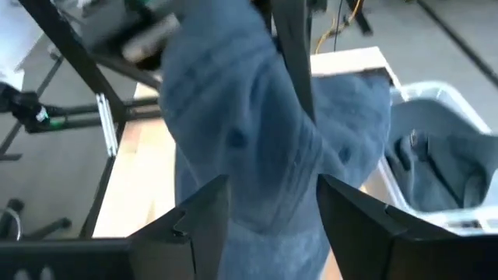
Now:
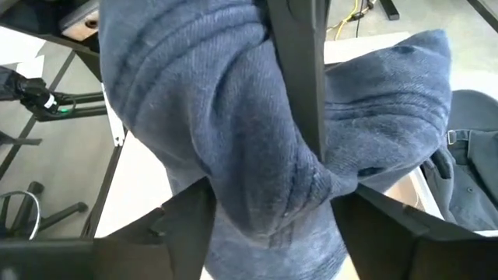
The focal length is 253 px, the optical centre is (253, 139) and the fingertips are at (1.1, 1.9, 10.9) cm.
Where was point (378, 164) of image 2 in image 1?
[347, 145]
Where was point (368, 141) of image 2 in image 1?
[340, 130]
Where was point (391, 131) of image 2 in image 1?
[354, 126]
